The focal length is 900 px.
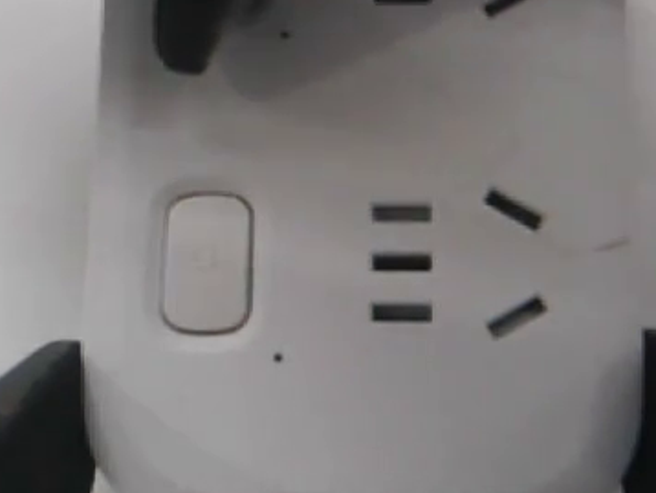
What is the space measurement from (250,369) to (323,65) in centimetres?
4.0

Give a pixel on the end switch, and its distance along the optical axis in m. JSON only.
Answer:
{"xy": [207, 262], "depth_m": 0.113}

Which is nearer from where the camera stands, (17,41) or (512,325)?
(512,325)

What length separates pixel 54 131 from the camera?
0.478ft

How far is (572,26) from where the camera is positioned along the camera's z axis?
0.12 meters

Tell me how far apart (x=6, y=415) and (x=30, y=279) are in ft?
0.16

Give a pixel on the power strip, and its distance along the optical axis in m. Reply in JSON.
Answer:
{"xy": [354, 433], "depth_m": 0.108}

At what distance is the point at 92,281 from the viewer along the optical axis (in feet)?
0.37

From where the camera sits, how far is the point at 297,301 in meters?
0.11

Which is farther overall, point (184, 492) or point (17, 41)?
point (17, 41)

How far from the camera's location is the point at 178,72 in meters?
0.12

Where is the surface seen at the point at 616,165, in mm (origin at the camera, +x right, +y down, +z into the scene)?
(36, -10, 112)

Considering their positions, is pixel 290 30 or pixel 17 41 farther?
pixel 17 41

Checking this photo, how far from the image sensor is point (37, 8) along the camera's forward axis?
0.15 meters

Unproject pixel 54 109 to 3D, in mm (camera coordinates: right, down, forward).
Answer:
(-44, -22, 146)

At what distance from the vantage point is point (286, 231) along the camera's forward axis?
113 millimetres

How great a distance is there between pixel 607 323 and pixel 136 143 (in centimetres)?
6.3

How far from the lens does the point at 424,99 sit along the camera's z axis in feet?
0.38
